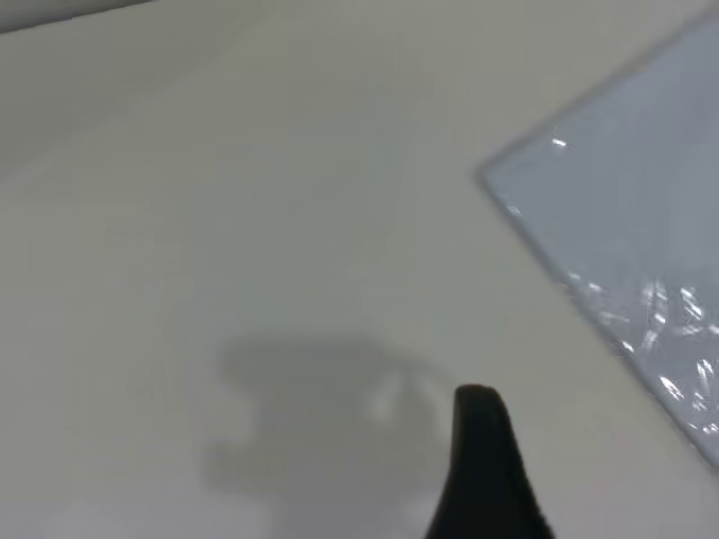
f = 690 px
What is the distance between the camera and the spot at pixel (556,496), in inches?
16.2 inches.
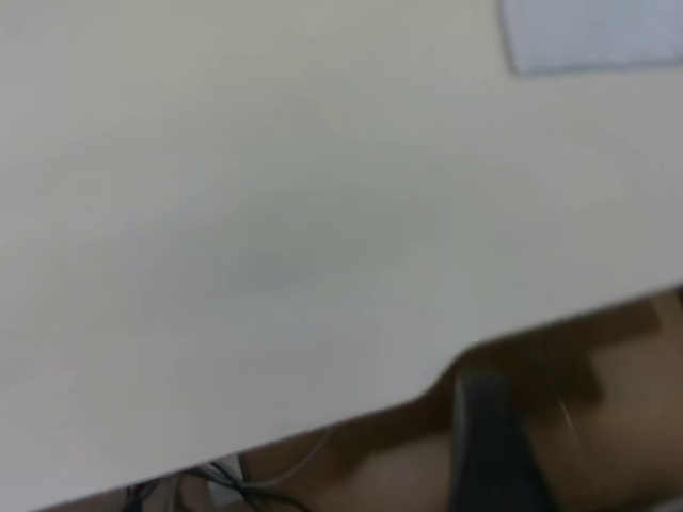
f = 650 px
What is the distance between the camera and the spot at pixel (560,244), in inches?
19.0 inches.
